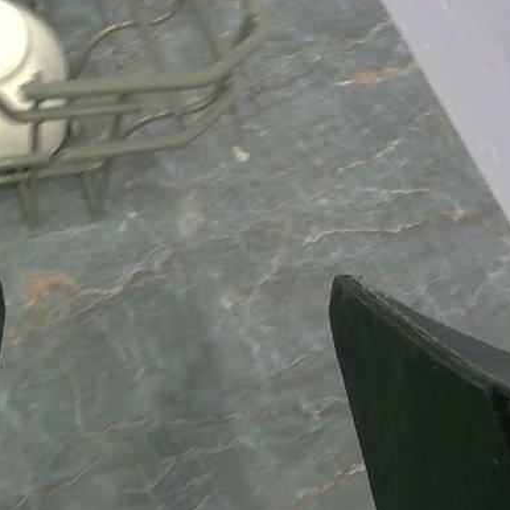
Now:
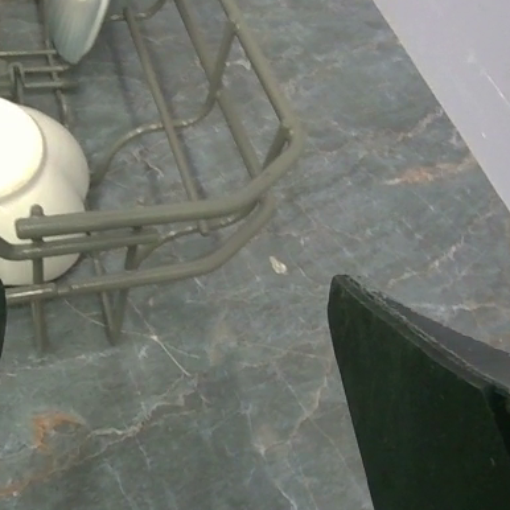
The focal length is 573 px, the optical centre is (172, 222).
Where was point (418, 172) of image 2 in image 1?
[366, 75]
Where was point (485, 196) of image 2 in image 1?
[425, 97]
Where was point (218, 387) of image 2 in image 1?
[189, 256]
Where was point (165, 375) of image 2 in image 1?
[143, 246]
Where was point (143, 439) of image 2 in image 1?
[125, 297]
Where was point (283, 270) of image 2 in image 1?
[245, 158]
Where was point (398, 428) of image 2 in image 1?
on the gripper
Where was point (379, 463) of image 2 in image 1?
on the gripper
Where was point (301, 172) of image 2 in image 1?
[262, 73]
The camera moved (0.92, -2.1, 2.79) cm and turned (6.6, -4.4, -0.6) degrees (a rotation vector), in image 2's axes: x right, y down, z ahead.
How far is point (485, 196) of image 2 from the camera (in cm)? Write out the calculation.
Match in image 1: (425, 97)
Lens distortion: small
Corrected for the turn = (425, 97) rotated by (-6.6, 4.4, 0.6) degrees = (475, 164)
Parallax in y = 164 - 196 = -32 px
Pixels from centre = 164 - 222 = -58 px
Depth = (focal length · move down - pixels from centre · move ahead) / parallax = (573 · (-2.1) - (-58) · 2.79) / (-32) = (-1203.3 - (-161.82)) / (-32) = -1041.48 / (-32) = 32.5 cm
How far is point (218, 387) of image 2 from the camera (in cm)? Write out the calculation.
Match in image 1: (189, 256)
Lens distortion: small
Corrected for the turn = (189, 256) rotated by (-6.6, 4.4, 0.6) degrees = (233, 324)
Parallax in y = 324 - 387 = -63 px
Pixels from centre = 324 - 222 = 102 px
Depth = (focal length · move down - pixels from centre · move ahead) / parallax = (573 · (-2.1) - 102 · 2.79) / (-63) = (-1203.3 - 284.58) / (-63) = -1487.88 / (-63) = 23.6 cm
